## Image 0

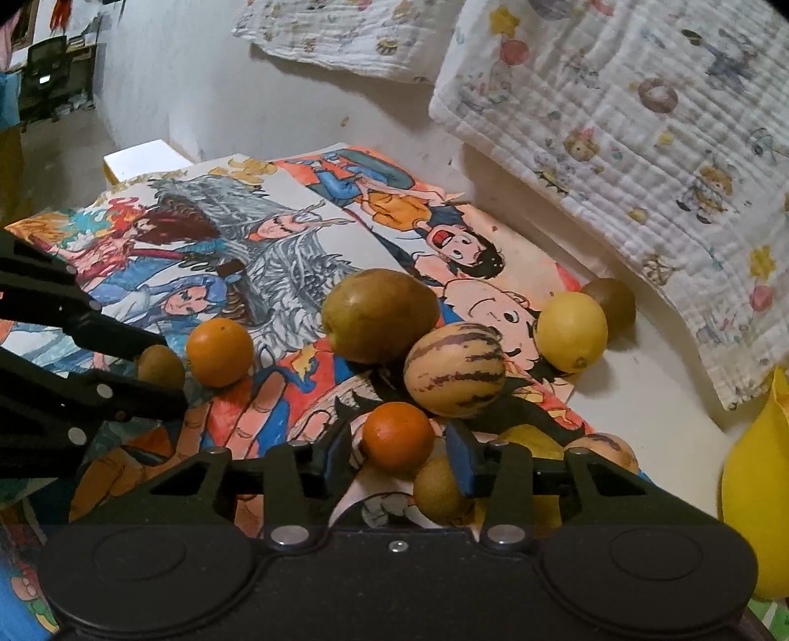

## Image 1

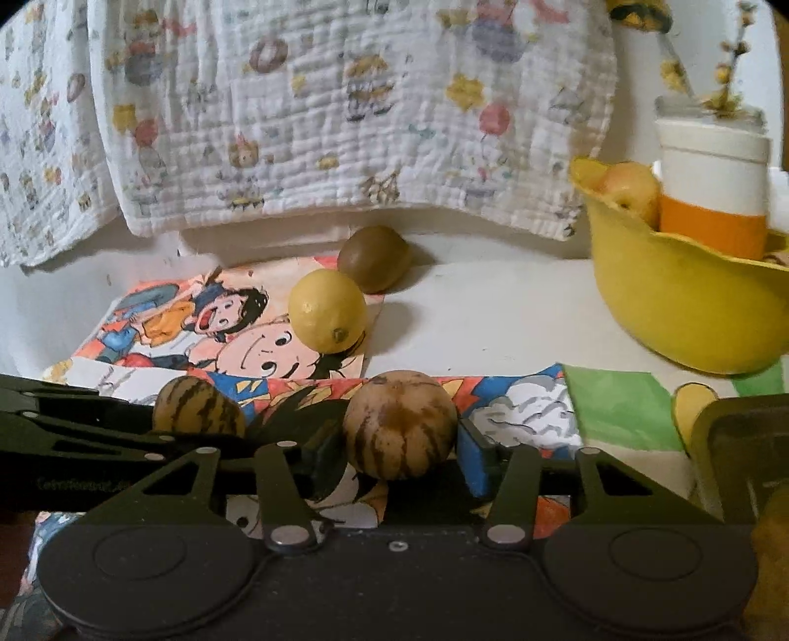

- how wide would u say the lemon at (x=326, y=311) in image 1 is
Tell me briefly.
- Something like 5.3 cm.
